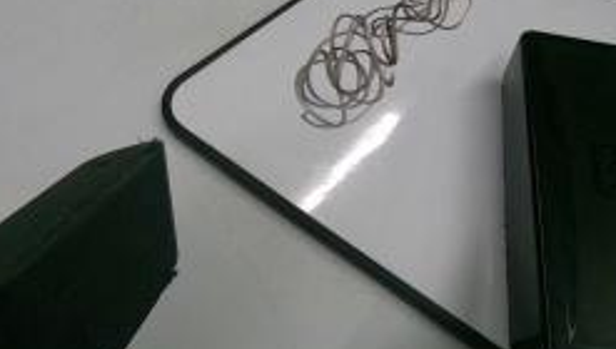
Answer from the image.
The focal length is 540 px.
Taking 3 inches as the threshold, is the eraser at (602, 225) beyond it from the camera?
yes
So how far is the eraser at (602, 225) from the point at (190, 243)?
~4.8 inches
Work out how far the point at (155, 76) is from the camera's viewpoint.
~8.5 inches
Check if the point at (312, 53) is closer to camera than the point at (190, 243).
no
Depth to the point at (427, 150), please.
~7.6 inches
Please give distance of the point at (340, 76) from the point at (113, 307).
~5.9 inches
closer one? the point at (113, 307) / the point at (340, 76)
the point at (113, 307)
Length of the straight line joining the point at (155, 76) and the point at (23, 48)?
~2.1 inches
